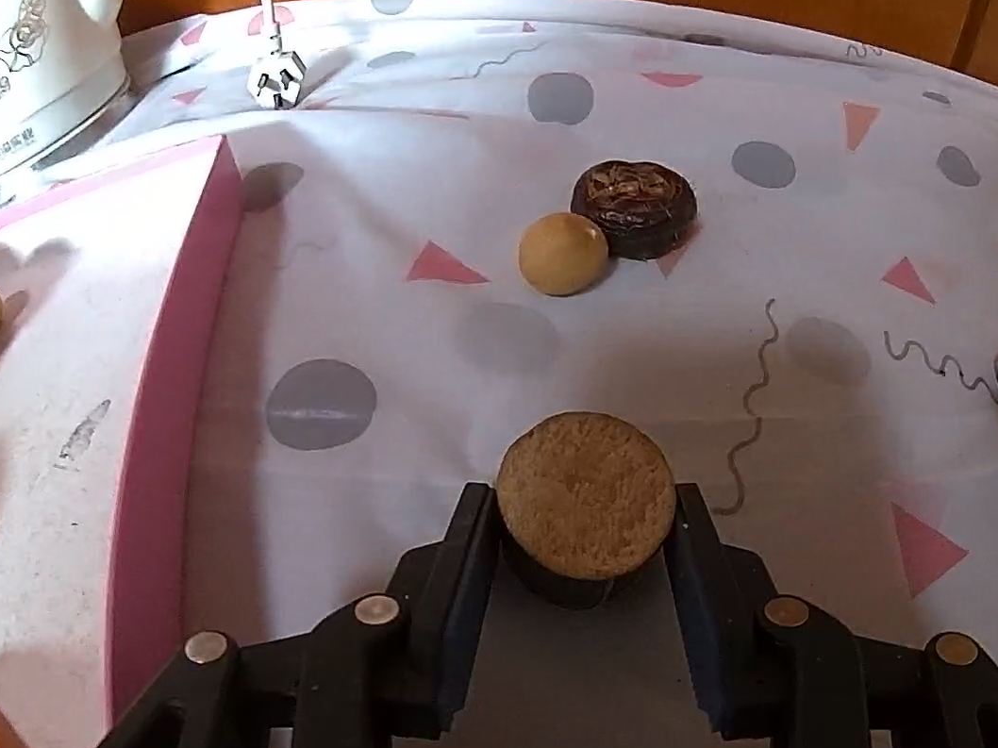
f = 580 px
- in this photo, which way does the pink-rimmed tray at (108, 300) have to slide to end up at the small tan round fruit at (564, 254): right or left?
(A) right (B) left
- (A) right
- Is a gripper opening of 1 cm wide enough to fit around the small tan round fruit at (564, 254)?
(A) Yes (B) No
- (B) No
